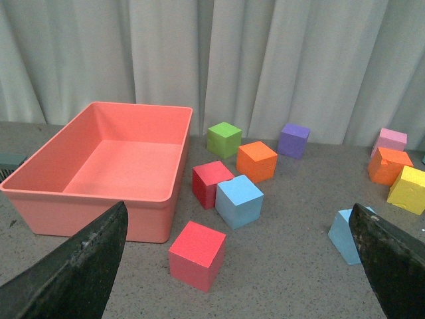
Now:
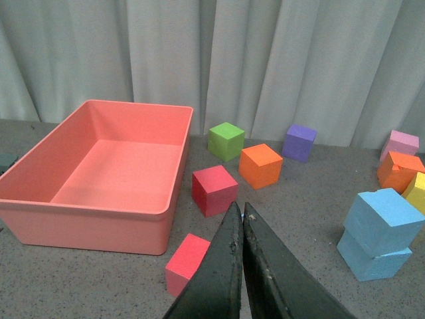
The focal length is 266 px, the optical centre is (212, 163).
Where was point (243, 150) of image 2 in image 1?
[240, 147]
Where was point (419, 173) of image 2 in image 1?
[405, 167]
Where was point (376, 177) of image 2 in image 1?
[366, 171]
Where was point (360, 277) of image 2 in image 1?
[349, 261]
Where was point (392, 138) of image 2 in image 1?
[381, 135]
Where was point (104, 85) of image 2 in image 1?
[108, 87]
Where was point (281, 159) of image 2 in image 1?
[276, 155]
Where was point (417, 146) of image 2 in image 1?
[405, 142]
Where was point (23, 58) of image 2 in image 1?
[31, 63]
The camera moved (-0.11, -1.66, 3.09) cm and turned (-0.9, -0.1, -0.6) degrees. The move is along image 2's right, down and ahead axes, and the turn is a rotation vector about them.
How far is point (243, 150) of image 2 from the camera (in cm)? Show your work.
Match in image 1: (240, 147)
Lens distortion: small
Corrected for the turn = (240, 147) rotated by (0.9, 0.1, 0.6) degrees = (241, 143)
Shift in y = 143 - 150 = -7 px, too small to triangulate
Depth: about 53.4 cm
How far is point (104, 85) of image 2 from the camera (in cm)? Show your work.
Match in image 1: (108, 87)
Lens distortion: small
Corrected for the turn = (108, 87) rotated by (0.9, 0.1, 0.6) degrees = (109, 81)
Shift in x = 109 - 104 = 5 px, too small to triangulate
Depth: about 64.1 cm
